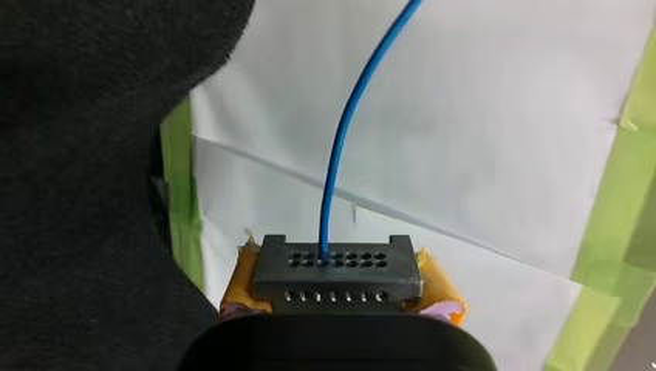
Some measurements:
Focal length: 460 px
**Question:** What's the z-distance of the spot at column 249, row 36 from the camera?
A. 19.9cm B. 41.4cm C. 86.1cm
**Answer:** B. 41.4cm

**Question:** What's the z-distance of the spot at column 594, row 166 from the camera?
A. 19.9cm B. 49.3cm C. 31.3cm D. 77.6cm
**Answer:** C. 31.3cm

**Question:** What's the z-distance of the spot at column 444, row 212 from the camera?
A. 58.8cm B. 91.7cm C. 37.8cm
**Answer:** C. 37.8cm

